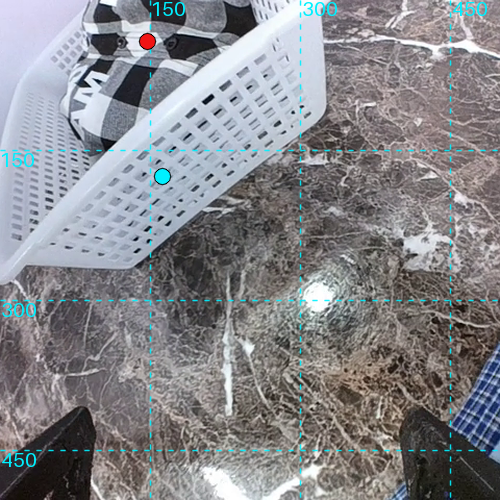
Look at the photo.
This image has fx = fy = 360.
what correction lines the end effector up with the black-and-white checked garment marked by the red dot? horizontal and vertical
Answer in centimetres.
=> left 8.9 centimetres, up 13.8 centimetres
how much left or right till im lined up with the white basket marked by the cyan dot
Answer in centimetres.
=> left 4.6 centimetres
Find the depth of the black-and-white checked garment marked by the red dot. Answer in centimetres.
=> 27.0 centimetres
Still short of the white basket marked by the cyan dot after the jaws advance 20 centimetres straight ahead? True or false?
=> false
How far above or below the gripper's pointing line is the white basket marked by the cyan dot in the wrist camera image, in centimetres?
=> up 4.3 centimetres
